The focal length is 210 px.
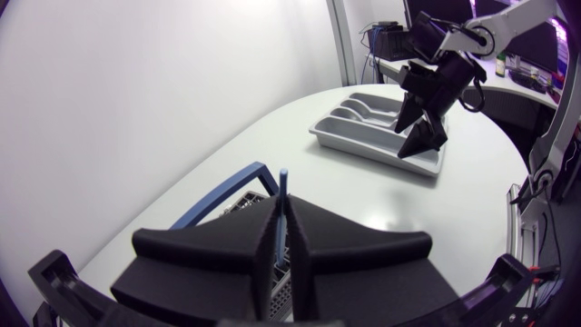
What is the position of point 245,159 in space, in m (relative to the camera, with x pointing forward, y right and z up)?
(0.627, -0.112, -0.034)

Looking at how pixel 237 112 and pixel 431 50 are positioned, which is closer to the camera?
pixel 431 50

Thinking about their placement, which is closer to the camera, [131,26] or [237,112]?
[131,26]

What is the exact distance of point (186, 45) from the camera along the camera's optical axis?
55.5cm

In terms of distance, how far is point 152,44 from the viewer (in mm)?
471

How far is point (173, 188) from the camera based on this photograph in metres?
0.597

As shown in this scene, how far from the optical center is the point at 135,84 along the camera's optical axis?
468 mm

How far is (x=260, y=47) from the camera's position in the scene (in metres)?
0.778

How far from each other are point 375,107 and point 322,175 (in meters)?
0.358

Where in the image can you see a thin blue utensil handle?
[283,193]

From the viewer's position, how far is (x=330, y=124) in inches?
23.56

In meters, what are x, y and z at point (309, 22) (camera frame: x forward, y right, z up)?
(0.955, 0.146, 0.678)

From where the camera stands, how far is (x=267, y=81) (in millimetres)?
849

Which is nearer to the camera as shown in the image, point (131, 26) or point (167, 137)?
point (131, 26)

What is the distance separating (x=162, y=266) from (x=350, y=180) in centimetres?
45.1

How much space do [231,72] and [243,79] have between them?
0.063 metres

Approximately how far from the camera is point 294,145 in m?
0.616

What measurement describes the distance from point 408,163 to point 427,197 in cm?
8.5
